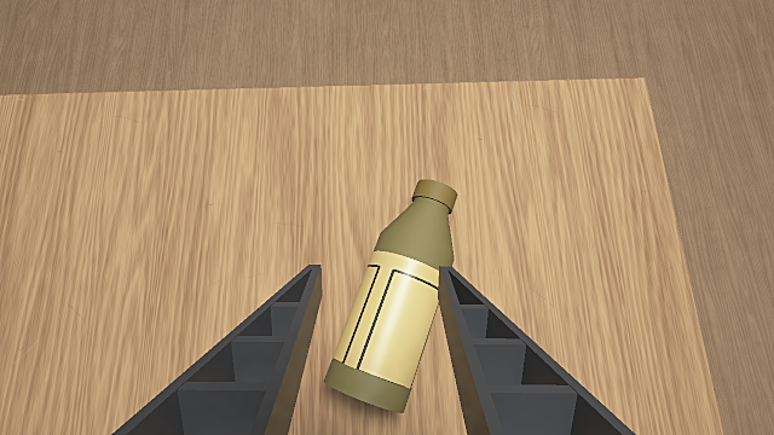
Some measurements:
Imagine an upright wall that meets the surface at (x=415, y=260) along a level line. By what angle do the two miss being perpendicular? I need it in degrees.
about 5 deg
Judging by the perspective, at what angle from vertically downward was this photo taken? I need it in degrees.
about 17 deg
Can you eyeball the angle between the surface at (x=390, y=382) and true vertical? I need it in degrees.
about 63 deg
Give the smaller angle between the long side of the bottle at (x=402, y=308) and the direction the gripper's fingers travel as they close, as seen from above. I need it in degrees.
about 70 deg
